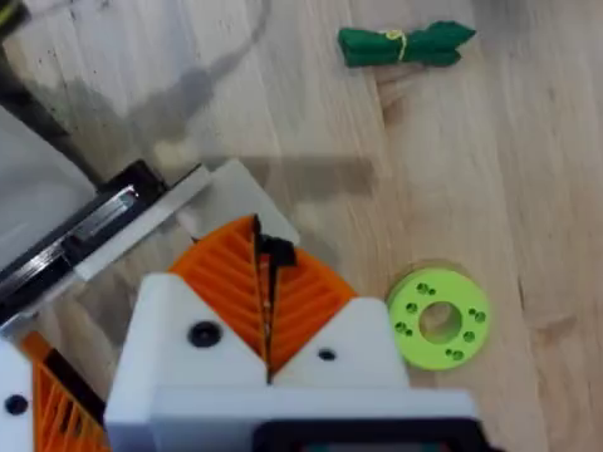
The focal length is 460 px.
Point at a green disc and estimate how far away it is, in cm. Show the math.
Pixel: (439, 349)
Edge pixels: (428, 267), (453, 367)
Span in the image = sqrt((453 - 428)^2 + (367 - 267)^2) = 103 px
Actual span ≈ 9.1 cm
Distance from the camera = focal length * actual span / span in the image = 460 * 9.1 / 103 = 40.6 cm
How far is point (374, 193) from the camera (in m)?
0.394
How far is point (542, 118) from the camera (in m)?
0.393
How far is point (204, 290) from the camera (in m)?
0.163
